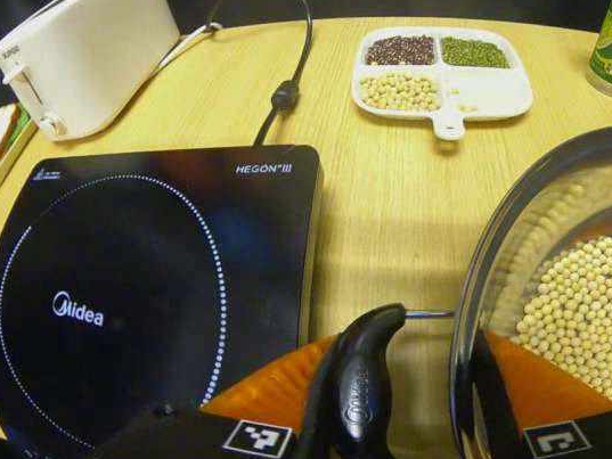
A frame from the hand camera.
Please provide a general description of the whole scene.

The photo shows a light wooden table holding several kitchen items, including a flat black cooking appliance and a white toaster. A white divided tray with dark, green and pale beans sits towards the back, and a transparent container of pale beans is on the right. Two orange gripper fingers with black and white markers extend into view from the bottom.

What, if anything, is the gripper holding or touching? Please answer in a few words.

Apparently the rim of a transparent container.

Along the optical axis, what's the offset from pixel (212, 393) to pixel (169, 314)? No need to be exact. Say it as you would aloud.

Two centimetres.

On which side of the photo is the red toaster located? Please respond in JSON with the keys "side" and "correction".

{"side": "left", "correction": "The toaster is white, not red."}

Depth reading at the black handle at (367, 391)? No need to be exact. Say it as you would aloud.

Ten centimetres.

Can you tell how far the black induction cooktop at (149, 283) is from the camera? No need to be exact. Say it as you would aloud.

Seventeen centimetres.

